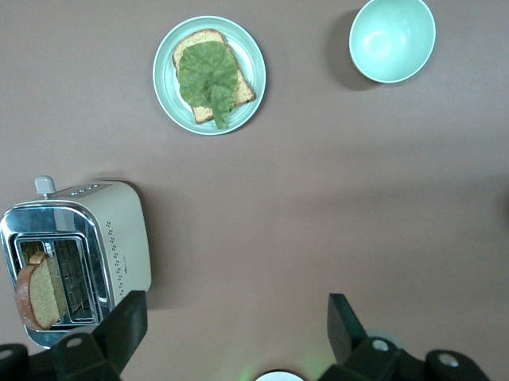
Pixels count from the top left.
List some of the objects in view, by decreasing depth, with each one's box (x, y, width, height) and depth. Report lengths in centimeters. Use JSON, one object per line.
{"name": "bread slice", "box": [172, 29, 83, 95], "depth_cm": 54.1}
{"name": "light turquoise plate", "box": [153, 16, 113, 119], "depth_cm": 54.0}
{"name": "green lettuce leaf", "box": [178, 41, 60, 88], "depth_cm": 53.1}
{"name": "turquoise bowl", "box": [349, 0, 87, 83], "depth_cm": 52.5}
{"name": "silver toaster", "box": [0, 176, 151, 172], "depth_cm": 44.7}
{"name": "bread slice", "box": [16, 252, 51, 78], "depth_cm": 44.4}

